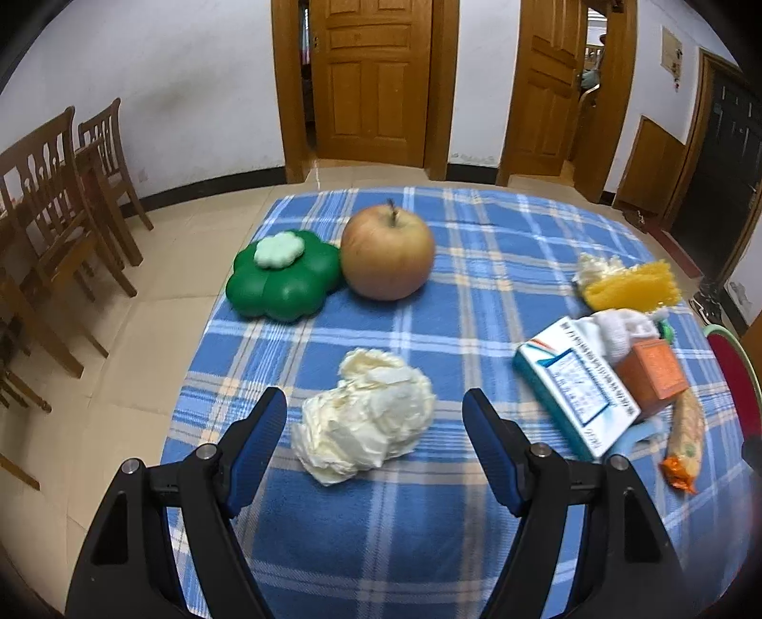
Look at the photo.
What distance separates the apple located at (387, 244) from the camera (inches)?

7.0 inches

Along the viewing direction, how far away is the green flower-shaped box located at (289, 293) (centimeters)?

19.1 centimeters

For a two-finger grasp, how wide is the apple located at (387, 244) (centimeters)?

6.6 centimeters

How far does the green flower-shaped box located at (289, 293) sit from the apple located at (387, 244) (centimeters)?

7.3 centimeters

